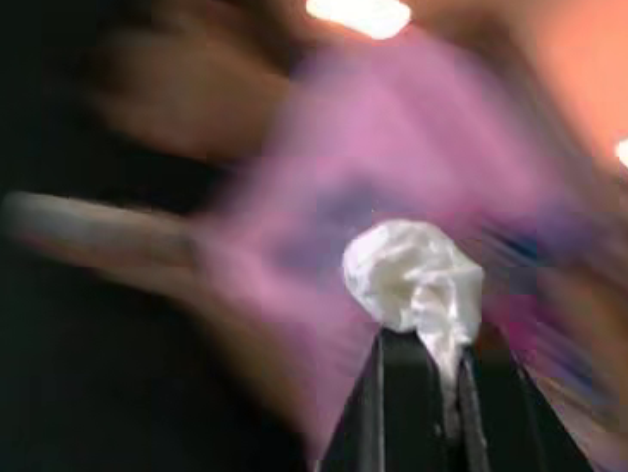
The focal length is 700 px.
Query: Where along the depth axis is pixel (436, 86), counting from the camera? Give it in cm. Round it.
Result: 95
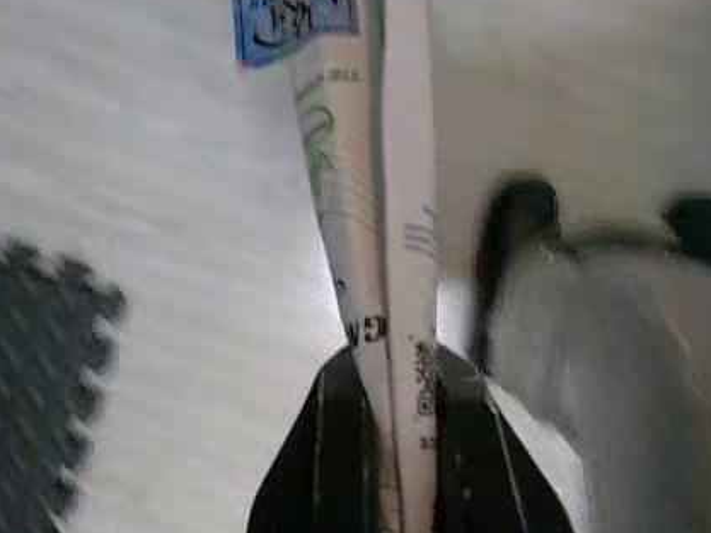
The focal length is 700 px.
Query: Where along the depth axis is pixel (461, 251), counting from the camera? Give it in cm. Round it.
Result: 69
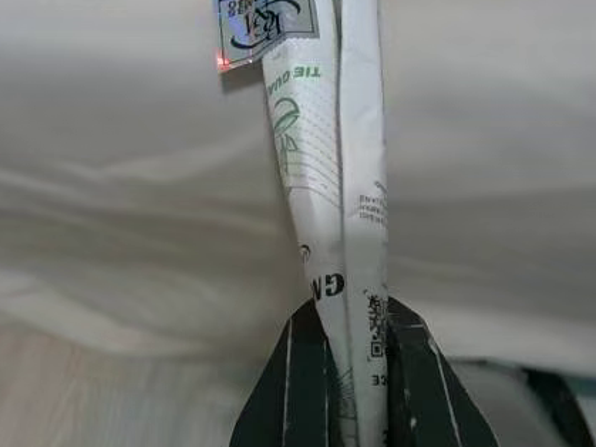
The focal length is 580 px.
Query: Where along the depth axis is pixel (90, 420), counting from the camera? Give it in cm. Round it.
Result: 56
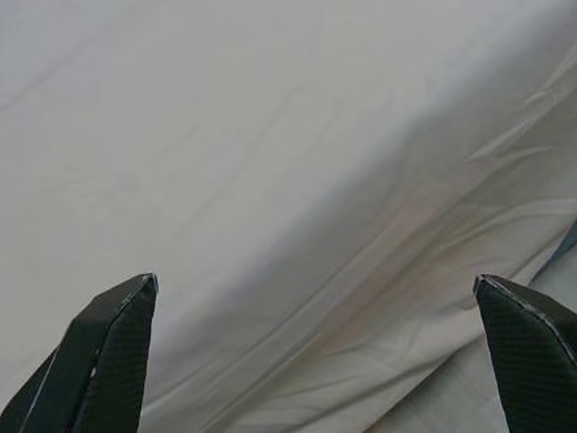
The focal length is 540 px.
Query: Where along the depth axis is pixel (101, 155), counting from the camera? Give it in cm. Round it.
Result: 31
